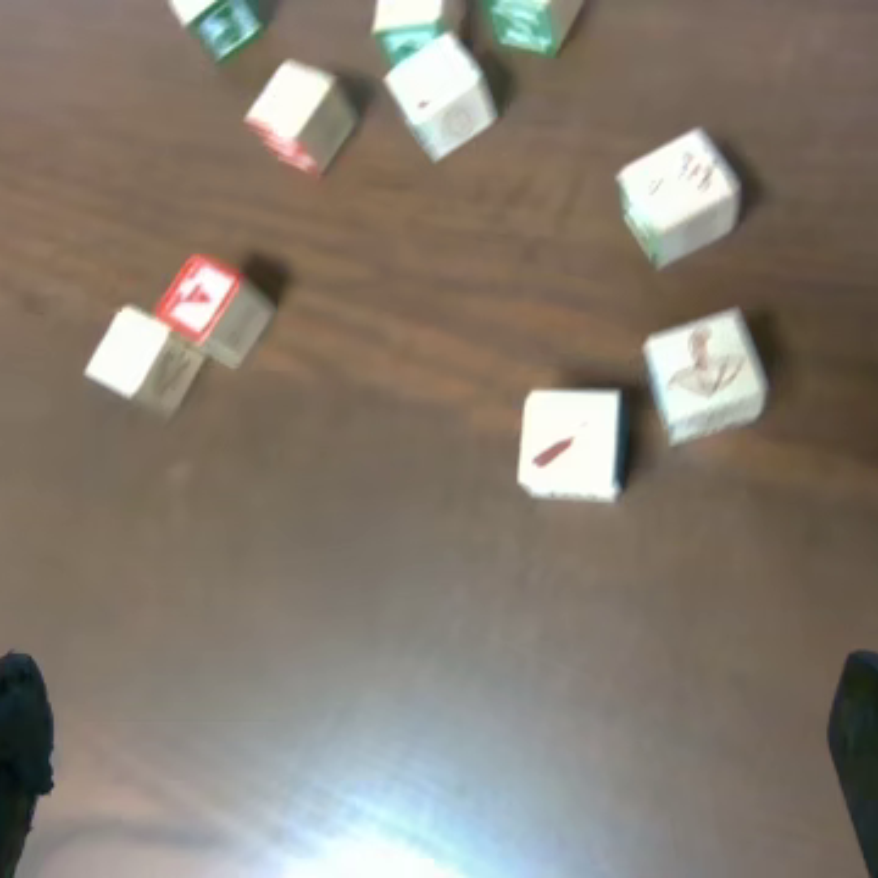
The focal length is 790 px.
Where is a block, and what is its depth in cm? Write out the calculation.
Location: (681, 193)
Opposite edges: (656, 153), (706, 245)
Size in the image = sqrt((706 - 656)^2 + (245 - 153)^2) = 105 px
Real size ≈ 3.7 cm
Depth = focal length * real size / size in the image = 790 * 3.7 / 105 = 27.8 cm
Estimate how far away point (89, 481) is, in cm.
35.3
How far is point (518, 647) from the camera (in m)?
0.276
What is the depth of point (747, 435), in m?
0.271
